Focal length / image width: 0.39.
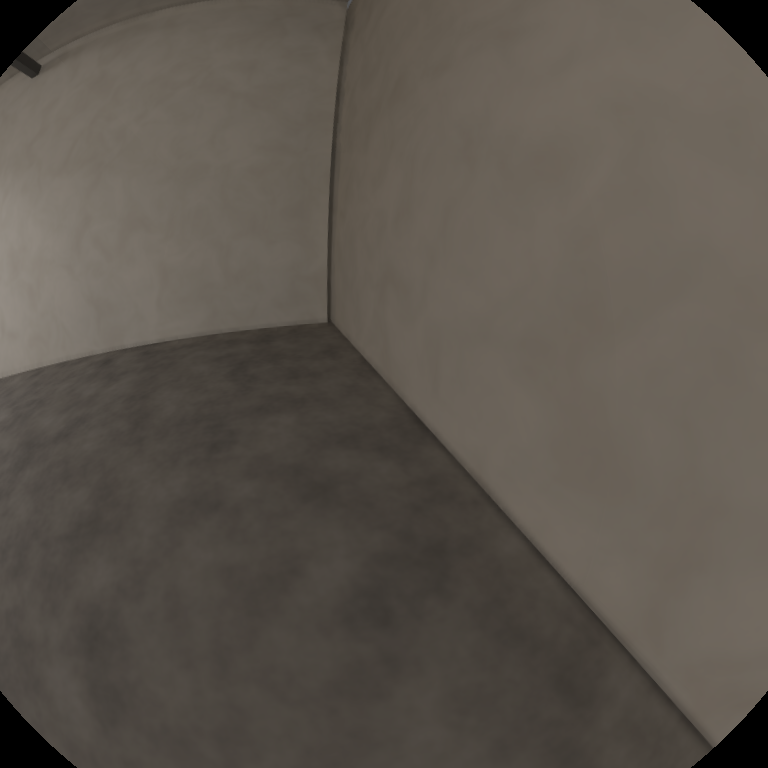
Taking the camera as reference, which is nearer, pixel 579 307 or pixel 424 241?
pixel 579 307

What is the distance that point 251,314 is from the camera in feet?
8.799

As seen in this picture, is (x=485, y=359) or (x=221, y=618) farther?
(x=485, y=359)

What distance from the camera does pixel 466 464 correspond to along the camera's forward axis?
1.088 metres

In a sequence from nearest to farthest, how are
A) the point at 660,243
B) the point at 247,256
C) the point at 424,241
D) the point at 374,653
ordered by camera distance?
the point at 660,243 → the point at 374,653 → the point at 424,241 → the point at 247,256

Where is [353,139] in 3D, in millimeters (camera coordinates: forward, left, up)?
(1782, 242, 1940)

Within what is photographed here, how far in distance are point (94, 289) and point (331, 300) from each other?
261.2 cm

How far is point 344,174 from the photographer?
6.853 feet

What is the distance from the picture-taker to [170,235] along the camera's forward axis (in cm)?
202.1

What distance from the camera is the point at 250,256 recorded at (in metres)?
2.438

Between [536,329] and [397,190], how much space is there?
1083 mm

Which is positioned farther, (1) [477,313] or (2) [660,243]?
(1) [477,313]

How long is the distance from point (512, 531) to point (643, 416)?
56.7 cm

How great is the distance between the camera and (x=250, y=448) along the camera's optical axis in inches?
44.83

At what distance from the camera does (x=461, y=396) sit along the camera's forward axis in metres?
1.077

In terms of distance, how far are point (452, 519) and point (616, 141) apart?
1.130 m

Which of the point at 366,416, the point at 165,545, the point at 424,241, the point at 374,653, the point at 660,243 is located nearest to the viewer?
the point at 660,243

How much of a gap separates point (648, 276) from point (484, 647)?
2.914 feet

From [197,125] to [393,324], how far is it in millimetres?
2764

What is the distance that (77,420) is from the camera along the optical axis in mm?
1102

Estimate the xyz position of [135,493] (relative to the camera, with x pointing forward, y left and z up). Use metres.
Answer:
(0.795, 0.949, -0.418)

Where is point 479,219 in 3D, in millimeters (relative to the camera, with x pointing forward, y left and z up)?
(821, -308, 531)

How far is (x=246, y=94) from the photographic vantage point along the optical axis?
5.345 feet
